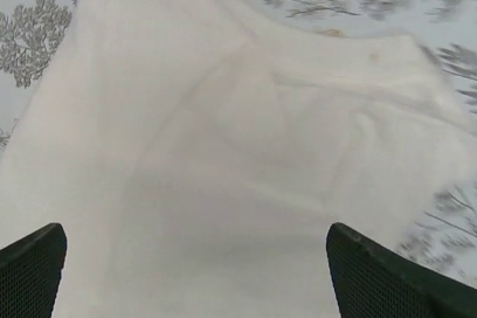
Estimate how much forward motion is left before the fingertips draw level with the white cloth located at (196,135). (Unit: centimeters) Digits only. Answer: 12
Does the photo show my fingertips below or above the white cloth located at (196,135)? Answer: below
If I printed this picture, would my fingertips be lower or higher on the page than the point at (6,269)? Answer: higher
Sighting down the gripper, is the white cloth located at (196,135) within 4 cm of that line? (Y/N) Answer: N
